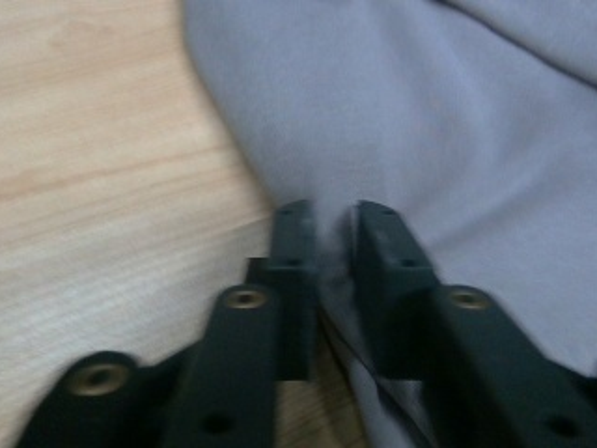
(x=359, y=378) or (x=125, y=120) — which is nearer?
(x=359, y=378)

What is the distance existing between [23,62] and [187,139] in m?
0.064

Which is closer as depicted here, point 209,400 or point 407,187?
point 209,400

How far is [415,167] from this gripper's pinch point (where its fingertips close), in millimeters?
34

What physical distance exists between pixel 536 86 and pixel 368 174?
0.087m

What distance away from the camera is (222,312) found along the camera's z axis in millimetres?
66

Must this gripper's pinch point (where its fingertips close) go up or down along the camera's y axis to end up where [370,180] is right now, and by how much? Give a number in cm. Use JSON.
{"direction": "up", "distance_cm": 1.8}

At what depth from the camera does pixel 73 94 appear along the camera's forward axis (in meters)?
0.131

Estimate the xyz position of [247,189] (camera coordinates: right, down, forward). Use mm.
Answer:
(-15, -10, 117)

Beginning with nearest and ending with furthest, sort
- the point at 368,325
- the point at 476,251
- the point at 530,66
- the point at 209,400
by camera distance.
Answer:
the point at 209,400, the point at 368,325, the point at 476,251, the point at 530,66

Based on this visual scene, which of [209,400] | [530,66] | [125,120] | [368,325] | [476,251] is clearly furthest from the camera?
[530,66]

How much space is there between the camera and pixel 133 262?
4.23 inches

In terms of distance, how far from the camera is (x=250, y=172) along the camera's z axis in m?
0.116

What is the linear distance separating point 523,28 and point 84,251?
178 mm

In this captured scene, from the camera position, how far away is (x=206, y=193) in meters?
0.120

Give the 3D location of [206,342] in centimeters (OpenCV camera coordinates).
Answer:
(-1.4, 1.7, 5.9)

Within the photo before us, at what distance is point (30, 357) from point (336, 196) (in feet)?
0.275

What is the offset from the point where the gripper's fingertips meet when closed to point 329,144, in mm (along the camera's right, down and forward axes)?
(0, -29, 2)

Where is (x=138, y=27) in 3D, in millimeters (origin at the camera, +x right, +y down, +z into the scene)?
(-59, -73, 147)

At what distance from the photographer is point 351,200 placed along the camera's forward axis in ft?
0.344

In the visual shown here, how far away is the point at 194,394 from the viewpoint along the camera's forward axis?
5.0 cm

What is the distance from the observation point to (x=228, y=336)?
6.1 cm

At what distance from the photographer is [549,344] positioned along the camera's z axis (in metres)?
0.093

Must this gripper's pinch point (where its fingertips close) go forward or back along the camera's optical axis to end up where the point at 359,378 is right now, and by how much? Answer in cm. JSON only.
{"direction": "back", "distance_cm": 2.4}

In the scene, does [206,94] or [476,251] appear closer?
[476,251]

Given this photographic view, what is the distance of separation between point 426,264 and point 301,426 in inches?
1.95
